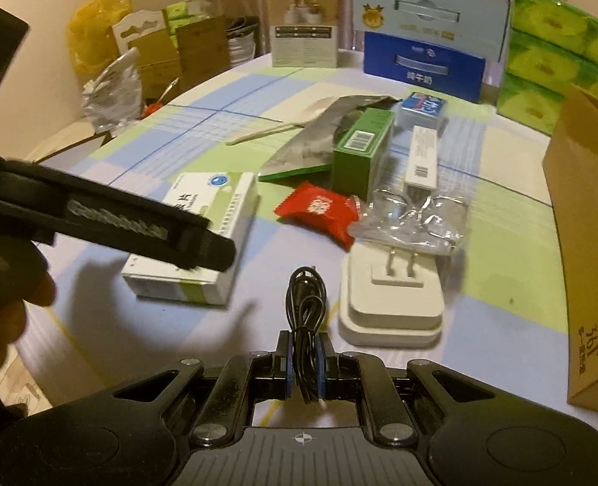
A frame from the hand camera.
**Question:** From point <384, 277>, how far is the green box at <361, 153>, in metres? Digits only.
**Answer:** 0.102

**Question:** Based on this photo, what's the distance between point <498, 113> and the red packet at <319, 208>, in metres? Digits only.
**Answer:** 0.430

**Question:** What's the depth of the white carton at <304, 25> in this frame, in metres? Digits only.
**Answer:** 0.503

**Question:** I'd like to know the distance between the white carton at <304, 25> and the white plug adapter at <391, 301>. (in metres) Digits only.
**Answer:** 0.561

